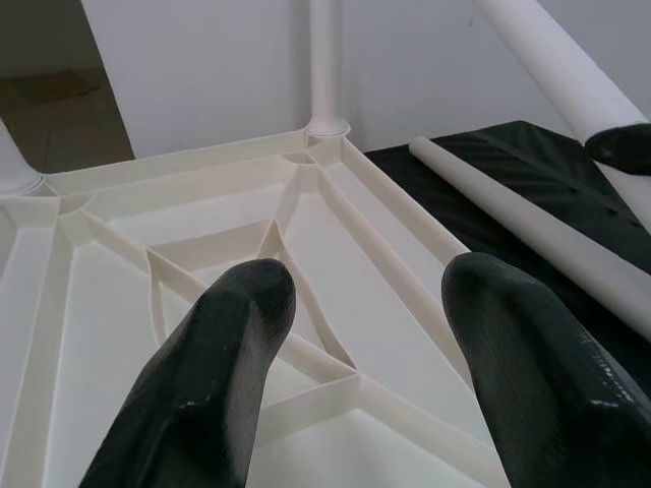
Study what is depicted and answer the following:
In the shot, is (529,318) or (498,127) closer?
(529,318)

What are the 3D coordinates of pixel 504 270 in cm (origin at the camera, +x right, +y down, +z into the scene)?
(3.6, 0.5, 8.4)

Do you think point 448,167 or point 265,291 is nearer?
point 265,291

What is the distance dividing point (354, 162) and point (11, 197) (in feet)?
1.054

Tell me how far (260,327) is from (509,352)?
45mm

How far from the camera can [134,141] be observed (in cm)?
51.9

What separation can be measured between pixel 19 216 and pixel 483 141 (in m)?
0.566

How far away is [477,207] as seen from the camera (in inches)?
17.49

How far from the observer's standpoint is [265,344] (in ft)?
0.273

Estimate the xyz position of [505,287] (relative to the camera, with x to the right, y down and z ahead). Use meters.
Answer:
(0.033, 0.008, 0.077)

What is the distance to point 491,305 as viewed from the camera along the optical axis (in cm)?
7.8

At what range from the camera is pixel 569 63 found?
10.40 inches

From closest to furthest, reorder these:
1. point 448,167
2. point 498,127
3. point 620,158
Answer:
point 620,158, point 448,167, point 498,127

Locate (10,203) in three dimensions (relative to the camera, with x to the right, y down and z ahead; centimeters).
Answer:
(-25.8, -3.3, 32.6)

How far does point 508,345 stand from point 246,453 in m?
0.048

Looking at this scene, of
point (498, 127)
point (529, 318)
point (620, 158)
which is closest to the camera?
point (529, 318)

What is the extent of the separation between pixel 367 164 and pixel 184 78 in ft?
0.839

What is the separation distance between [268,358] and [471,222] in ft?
1.236

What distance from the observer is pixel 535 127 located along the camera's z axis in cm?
65.1

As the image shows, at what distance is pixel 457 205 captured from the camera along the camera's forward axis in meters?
0.448

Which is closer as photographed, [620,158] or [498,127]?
[620,158]

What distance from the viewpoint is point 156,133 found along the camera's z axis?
20.52 inches

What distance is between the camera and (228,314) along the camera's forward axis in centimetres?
6.9
